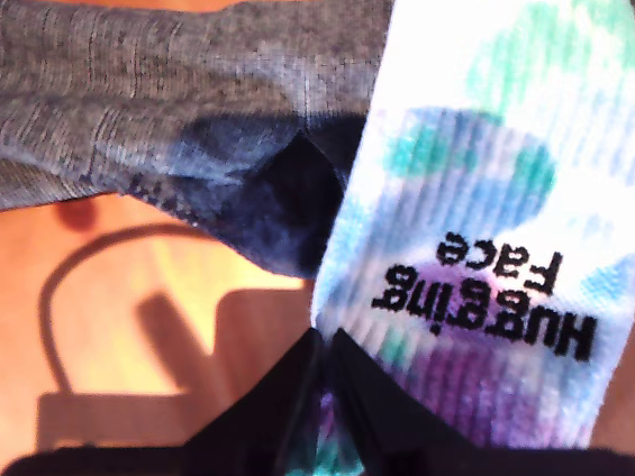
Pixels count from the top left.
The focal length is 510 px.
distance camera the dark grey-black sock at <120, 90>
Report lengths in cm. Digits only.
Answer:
14.5
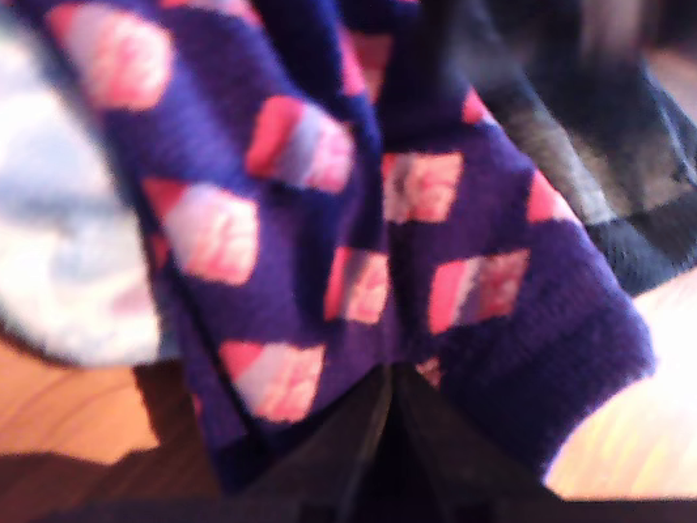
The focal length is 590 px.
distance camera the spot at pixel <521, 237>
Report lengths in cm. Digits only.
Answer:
12.2
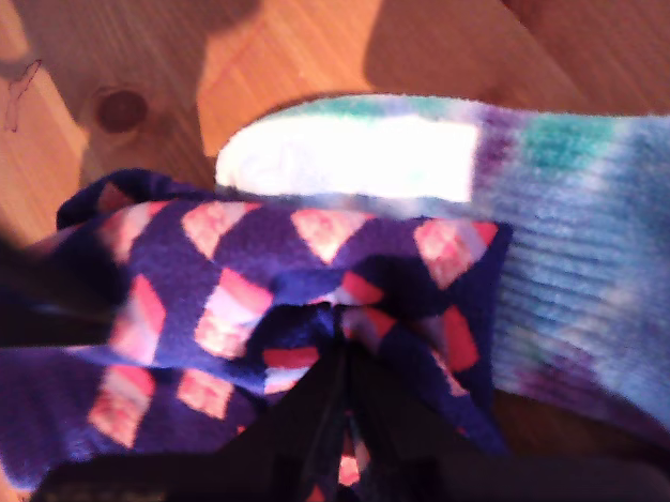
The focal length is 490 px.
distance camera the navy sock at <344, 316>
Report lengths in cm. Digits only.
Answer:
12.0
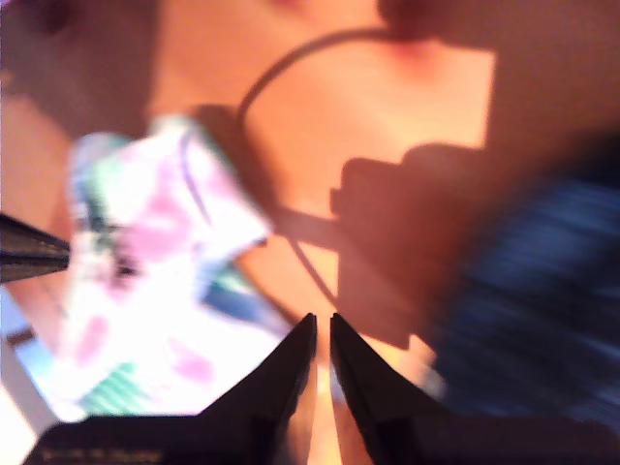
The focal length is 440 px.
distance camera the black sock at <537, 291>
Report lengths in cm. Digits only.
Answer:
12.9
